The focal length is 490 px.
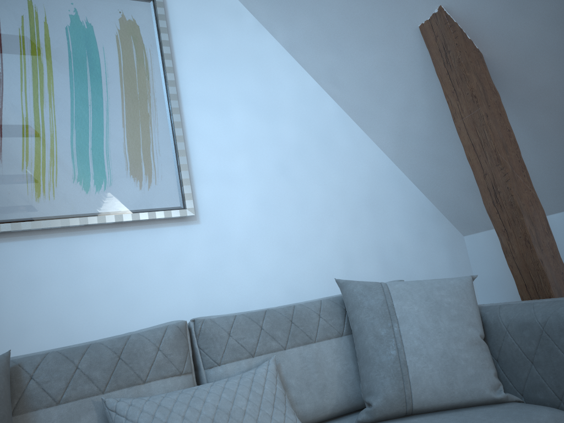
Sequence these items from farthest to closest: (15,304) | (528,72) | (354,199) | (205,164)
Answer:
(354,199), (205,164), (528,72), (15,304)

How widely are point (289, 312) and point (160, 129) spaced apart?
1123 mm

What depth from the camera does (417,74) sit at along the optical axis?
241 centimetres

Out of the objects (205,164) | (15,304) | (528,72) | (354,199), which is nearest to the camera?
(15,304)

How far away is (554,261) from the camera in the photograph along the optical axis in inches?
79.9

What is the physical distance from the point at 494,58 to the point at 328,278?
1.31 meters

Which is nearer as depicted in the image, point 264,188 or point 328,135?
point 264,188

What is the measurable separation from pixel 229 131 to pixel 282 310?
1120 millimetres

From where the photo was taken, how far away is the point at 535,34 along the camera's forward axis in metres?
1.95

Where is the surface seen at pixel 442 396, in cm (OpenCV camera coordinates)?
(50, 57, 152)

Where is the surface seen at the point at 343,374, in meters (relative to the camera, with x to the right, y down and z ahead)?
(0.21, 0.57, 1.70)

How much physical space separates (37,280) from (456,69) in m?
1.96

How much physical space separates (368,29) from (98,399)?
1.98 metres

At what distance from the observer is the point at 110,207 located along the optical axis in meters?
2.14

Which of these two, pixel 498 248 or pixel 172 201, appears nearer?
pixel 172 201

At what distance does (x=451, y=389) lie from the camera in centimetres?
152

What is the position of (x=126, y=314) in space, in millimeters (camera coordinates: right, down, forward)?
(-666, 444, 2099)

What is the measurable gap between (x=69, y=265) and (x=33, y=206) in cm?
28

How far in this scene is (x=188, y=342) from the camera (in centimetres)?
160

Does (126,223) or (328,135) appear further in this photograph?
(328,135)

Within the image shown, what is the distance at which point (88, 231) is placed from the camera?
2110mm

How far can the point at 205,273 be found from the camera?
7.53 feet

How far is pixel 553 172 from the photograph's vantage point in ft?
7.76
